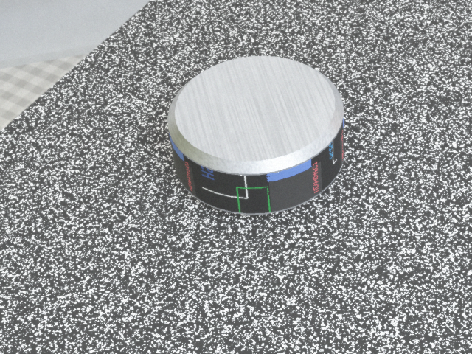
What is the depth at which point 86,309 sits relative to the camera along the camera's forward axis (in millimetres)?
464

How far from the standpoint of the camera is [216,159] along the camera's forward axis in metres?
0.48

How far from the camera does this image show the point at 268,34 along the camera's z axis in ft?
1.96

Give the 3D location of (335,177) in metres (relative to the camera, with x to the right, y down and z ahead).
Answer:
(0.048, 0.000, 0.504)

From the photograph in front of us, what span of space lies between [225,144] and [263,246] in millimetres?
50

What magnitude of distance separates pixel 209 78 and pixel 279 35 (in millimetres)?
92

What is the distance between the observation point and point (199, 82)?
0.52 meters

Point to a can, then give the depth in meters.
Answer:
(257, 135), 0.484 meters

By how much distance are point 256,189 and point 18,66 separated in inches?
52.54

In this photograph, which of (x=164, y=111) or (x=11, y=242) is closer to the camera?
(x=11, y=242)

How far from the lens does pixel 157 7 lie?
0.62m

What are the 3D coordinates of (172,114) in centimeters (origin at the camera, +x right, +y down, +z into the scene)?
(-3.1, -3.0, 50.2)

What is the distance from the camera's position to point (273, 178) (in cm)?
47.5

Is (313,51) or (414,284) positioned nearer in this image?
(414,284)

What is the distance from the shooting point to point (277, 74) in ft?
1.69

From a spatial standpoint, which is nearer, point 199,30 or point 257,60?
point 257,60

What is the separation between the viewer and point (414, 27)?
0.59 metres

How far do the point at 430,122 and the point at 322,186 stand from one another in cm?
7.6
